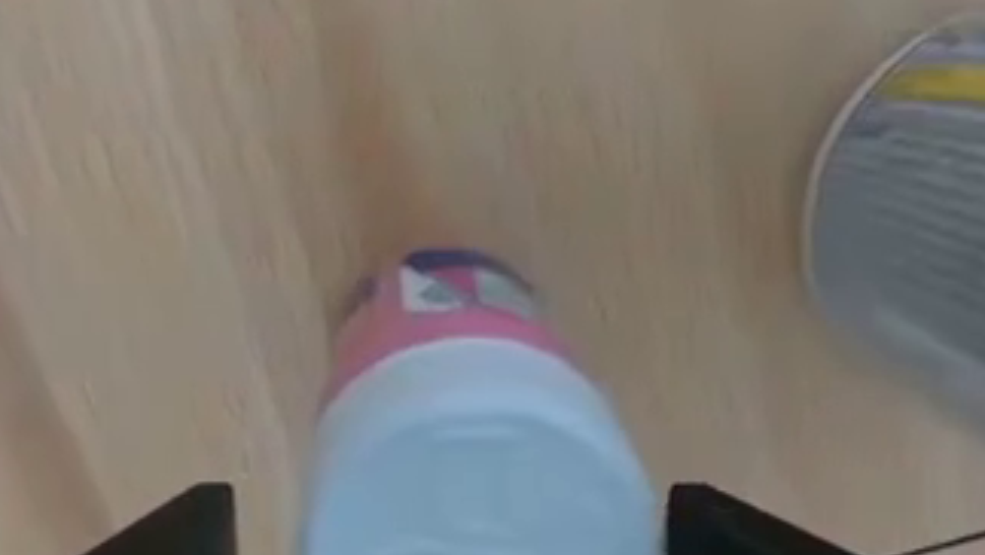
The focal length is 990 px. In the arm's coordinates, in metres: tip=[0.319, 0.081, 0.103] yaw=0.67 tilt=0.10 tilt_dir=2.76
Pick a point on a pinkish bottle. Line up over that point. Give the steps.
Pinkish bottle: pixel (483, 529)
Going straight down, the gripper lands at: (466, 522)
Gap right in the image ≈ 0.001 m
Gap up in the image ≈ 0.003 m
Image right, in the arm's axes = (cos(yaw), sin(yaw)) = (cos(0.67), sin(0.67)) = (0.784, 0.621)
Image up, in the arm's axes = (-sin(yaw), cos(yaw)) = (-0.621, 0.784)
Move = gap right × image right + gap up × image up = 0.001 × (0.784, 0.621) + 0.003 × (-0.621, 0.784) = (-0.001, 0.003) m
Goal = tip + move = (0.319, 0.081) + (-0.001, 0.003) = (0.318, 0.084) m
Length of the move = √((-0.001)² + 0.003²) = 0.003 m
Lined up to begin with (within 0.02 m)? 0.003 < 0.02, so yes
